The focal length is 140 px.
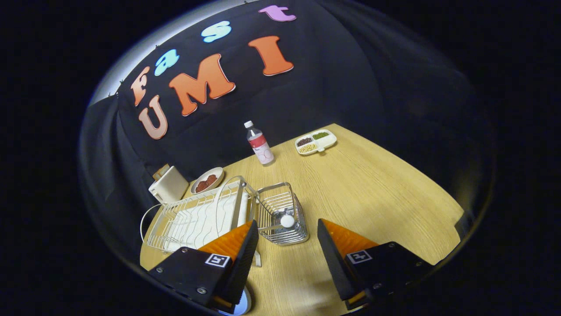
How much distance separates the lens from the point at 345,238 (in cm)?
9.3

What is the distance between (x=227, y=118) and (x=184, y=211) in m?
0.516

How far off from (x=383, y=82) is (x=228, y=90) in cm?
75.0

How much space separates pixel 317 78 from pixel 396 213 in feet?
2.201

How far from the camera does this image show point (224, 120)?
2.083 feet

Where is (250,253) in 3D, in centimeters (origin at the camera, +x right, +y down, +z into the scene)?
(-2.9, 8.7, 9.5)

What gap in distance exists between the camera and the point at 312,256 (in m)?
0.174

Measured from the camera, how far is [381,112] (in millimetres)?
617

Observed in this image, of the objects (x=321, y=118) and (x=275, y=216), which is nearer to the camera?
(x=275, y=216)

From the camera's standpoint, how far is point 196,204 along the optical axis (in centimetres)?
44.1

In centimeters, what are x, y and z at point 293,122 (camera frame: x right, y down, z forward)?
(4.4, -22.6, 66.0)

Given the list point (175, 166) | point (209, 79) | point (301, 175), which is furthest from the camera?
point (175, 166)

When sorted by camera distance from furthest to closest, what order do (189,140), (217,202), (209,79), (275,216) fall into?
(189,140) → (209,79) → (275,216) → (217,202)

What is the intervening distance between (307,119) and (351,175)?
0.446m

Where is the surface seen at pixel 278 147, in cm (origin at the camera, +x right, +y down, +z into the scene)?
(-2.7, -8.0, 63.7)

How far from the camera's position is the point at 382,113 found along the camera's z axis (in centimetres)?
61.8

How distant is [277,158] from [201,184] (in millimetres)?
380

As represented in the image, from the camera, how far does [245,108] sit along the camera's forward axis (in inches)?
24.05

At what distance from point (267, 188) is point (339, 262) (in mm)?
198

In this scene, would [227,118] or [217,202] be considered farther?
[227,118]

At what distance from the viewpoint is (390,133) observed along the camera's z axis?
650 millimetres

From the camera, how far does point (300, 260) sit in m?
0.176

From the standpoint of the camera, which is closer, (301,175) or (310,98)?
(301,175)
